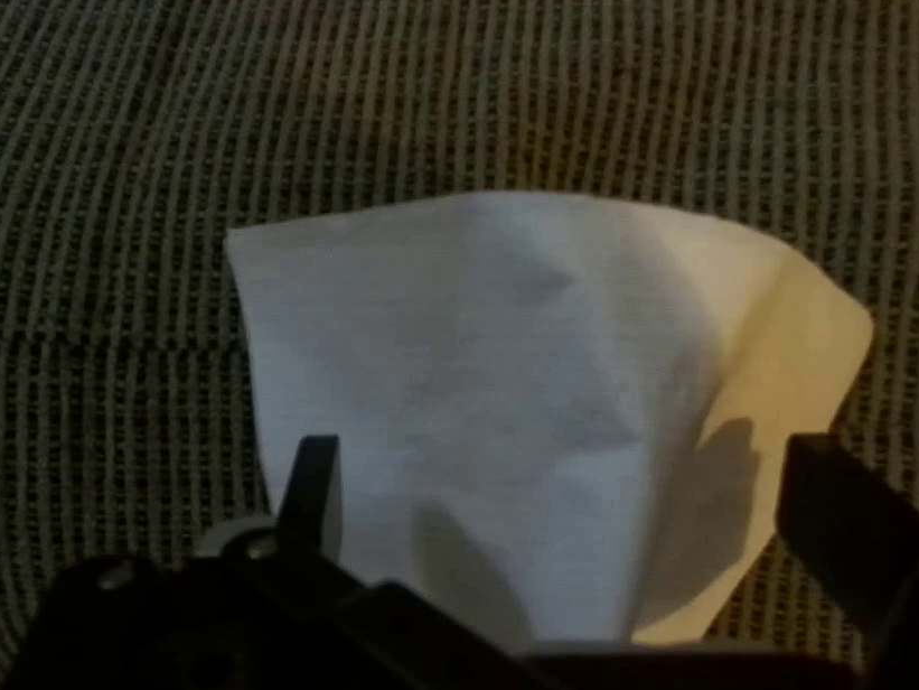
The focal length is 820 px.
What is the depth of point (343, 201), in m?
0.195
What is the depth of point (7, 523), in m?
0.193
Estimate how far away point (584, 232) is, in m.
0.168
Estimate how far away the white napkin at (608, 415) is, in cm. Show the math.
True span ≈ 12.8 cm
Edges: (260, 434), (839, 403)
Span in pixels = √((839 - 260)² + (434 - 403)²) = 580 px
Distance = focal length × true span / span in pixels = 820 × 12.8 / 580 = 18.1 cm
